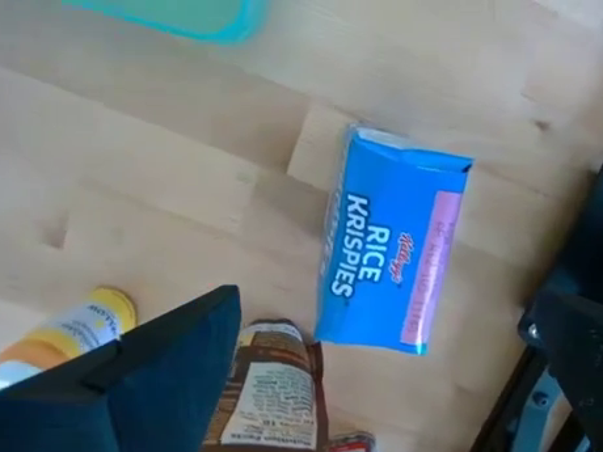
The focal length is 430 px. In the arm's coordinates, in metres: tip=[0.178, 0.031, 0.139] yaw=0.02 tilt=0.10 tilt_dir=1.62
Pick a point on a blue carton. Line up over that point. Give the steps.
Blue carton: pixel (395, 202)
Spot straight below the gripper: (386, 266)
Error right in the picture: about 0.002 m
Error up in the picture: about 0.021 m
Picture right, in the arm's axes = (cos(yaw), sin(yaw)) = (cos(0.02), sin(0.02)) = (1.000, 0.020)
Picture up, in the arm's axes = (-sin(yaw), cos(yaw)) = (-0.020, 1.000)
Move = error right * picture right + error up * picture up = 0.002 * (1.000, 0.020) + 0.021 * (-0.020, 1.000) = (0.002, 0.021) m
New position = tip + move = (0.178, 0.031) + (0.002, 0.021) = (0.180, 0.052) m
Length of the move = sqrt(0.002^2 + 0.021^2) = 0.021 m
Lined up already (within 0.02 m)? 0.021 >= 0.02, so no
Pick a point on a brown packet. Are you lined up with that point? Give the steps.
Brown packet: pixel (269, 426)
Spot straight below the gripper: (386, 266)
Error right in the picture: about -0.049 m
Error up in the picture: about -0.088 m
Picture right, in the arm's axes = (cos(yaw), sin(yaw)) = (cos(0.02), sin(0.02)) = (1.000, 0.020)
Picture up, in the arm's axes = (-sin(yaw), cos(yaw)) = (-0.020, 1.000)
Move = error right * picture right + error up * picture up = -0.049 * (1.000, 0.020) + (-0.088) * (-0.020, 1.000) = (-0.047, -0.089) m
New position = tip + move = (0.178, 0.031) + (-0.047, -0.089) = (0.131, -0.058) m
Length of the move = sqrt((-0.047)^2 + (-0.089)^2) = 0.101 m
Lined up (within 0.02 m)? 0.101 >= 0.02, so no
